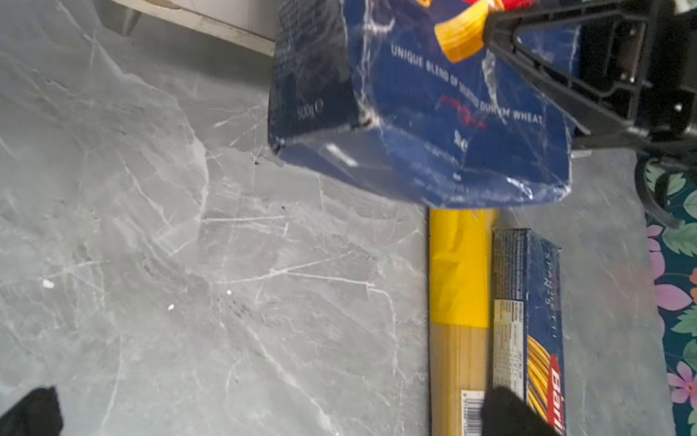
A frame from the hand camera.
**Question:** the camera and point (257, 429) less than 400 millimeters apart?
**Answer:** yep

**Question:** the camera and point (502, 103) less than 130 millimeters apart?
**Answer:** nope

**Question:** the camera and point (504, 97) less than 100 millimeters apart?
**Answer:** nope

**Question:** the camera and point (297, 71) less than 400 millimeters apart?
**Answer:** yep

**Question:** the camera and point (291, 17) less than 300 millimeters apart?
**Answer:** yep

**Question:** the camera and point (85, 260) less than 100 millimeters apart?
**Answer:** nope

